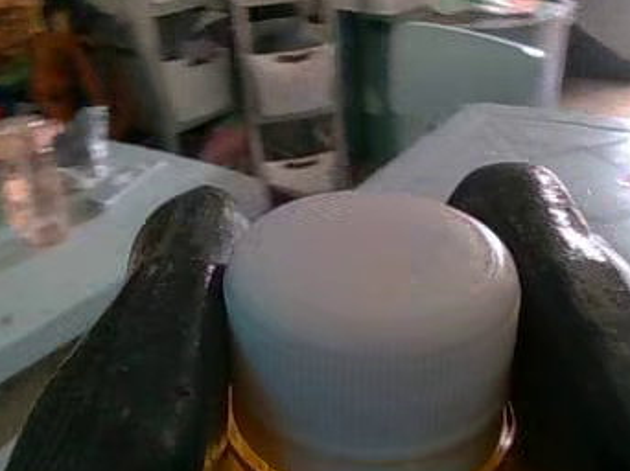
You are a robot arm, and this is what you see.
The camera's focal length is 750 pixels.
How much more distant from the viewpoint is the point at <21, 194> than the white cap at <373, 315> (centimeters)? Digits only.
96.9
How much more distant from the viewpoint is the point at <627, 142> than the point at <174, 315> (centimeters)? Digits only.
53.6
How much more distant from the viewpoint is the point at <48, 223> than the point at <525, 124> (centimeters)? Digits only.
40.3
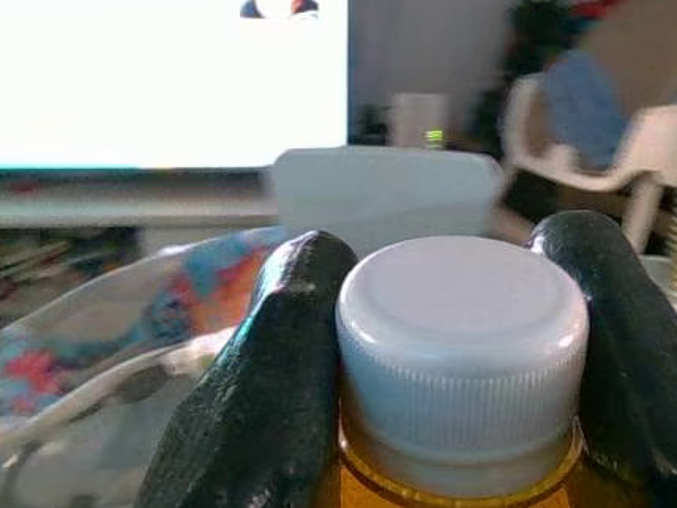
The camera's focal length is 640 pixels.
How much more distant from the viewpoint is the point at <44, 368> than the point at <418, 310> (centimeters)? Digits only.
107.7
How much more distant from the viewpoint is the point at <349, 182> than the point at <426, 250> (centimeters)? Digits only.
90.2
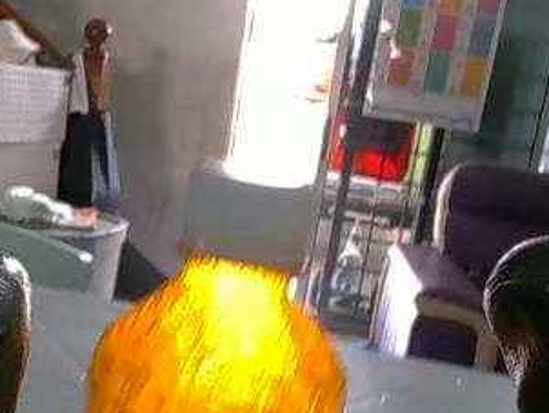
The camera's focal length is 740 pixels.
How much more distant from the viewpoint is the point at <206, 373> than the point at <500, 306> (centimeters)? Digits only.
2.7
